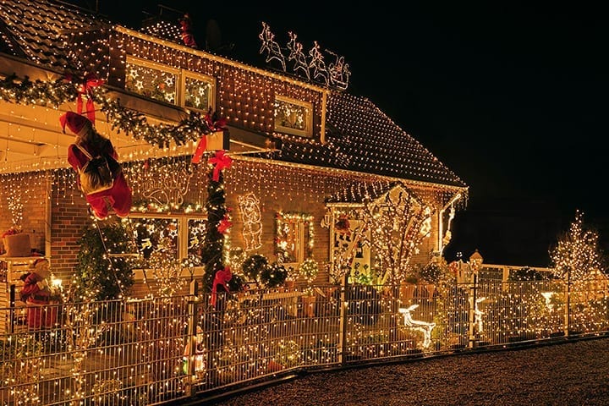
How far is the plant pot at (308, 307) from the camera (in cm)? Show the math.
Endpoints: (309, 295), (309, 317)
True size ≈ 30.2 cm
Apparent size = 317 - 295 = 22 px
Focal length ≈ 670 px
Depth = focal length · true size / apparent size = 670 · 30.2 / 22 = 919.7 cm
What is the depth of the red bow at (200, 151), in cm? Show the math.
Endpoints: (205, 135), (195, 163)
True size ≈ 38.9 cm
Apparent size = √((205 - 195)² + (163 - 135)²) = 30 px
Depth = focal length · true size / apparent size = 670 · 38.9 / 30 = 868.8 cm
